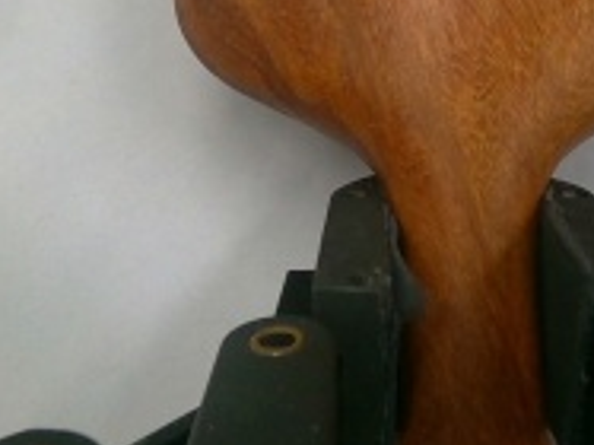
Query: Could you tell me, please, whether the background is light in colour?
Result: Yes, it's a pale grey-white.
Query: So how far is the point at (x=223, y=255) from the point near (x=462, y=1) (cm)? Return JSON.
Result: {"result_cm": 5.6}
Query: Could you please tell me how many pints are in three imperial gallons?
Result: 24 pints
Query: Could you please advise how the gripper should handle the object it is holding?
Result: Keep a firm but gentle grip on its narrow part so that the smooth surface doesn't slip or get scratched.
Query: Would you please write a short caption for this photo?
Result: A smooth brown object with a wood-like grain sits between dark gripper jaws against a pale background.
